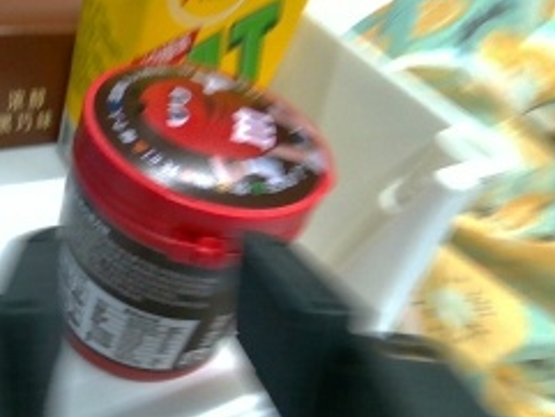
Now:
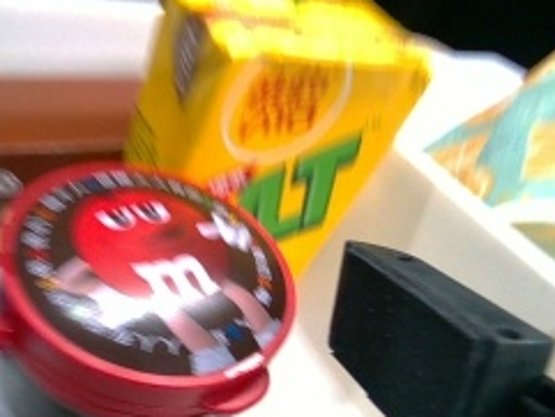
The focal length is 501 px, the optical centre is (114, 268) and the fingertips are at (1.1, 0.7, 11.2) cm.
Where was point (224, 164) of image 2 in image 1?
[174, 32]
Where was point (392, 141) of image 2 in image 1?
[306, 4]
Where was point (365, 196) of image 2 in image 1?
[287, 54]
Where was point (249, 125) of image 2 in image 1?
out of view
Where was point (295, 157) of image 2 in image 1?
[232, 22]
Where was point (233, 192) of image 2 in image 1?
[181, 57]
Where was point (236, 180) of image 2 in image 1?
[183, 47]
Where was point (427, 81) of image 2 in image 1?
out of view
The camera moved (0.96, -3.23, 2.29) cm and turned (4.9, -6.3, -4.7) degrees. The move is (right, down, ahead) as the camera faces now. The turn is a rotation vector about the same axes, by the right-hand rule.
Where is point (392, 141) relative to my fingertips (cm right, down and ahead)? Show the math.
Match in image 1: (306, 4)
Lens distortion: small
Without the rotation = (306, 4) rotated by (-4.9, 6.3, 4.7) degrees = (383, 63)
Disparity in y = 63 - 141 = -78 px
Pixels from centre = 63 - 268 = -205 px
Depth = (focal length · move down - pixels from centre · move ahead) / disparity = (501 · (-3.23) - (-205) · 2.29) / (-78) = (-1618.23 - (-469.45)) / (-78) = -1148.78 / (-78) = 14.7 cm
Right of the camera = (x - centre x) · depth / focal length = (392 - 114) · 14.7 / 501 = 8.2 cm
Down from the camera = (y - centre y) · depth / focal length = (141 - 268) · 14.7 / 501 = -3.7 cm
From the fingertips = (right, down, depth) - fingertips = (8.2, -3.7, 14.7) - (1.1, 0.7, 11.2) = (7.1, -4.4, 3.5) cm
Would the fingertips close on that exact spot? no
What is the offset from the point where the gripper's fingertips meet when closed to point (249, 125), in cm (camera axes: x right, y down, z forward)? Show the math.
Match in image 1: out of view, so can't triangulate
Estimated depth ≈ 12.5 cm
Right of the camera = (x - centre x) · depth / focal length = (249 - 114) · 12.5 / 501 = 3.4 cm
Down from the camera = (y - centre y) · depth / focal length = (125 - 268) · 12.5 / 501 = -3.6 cm
From the fingertips = (right, down, depth) - fingertips = (3.4, -3.6, 12.5) - (1.1, 0.7, 11.2) = (2.3, -4.3, 1.3) cm
Would the fingertips close on that exact spot? no
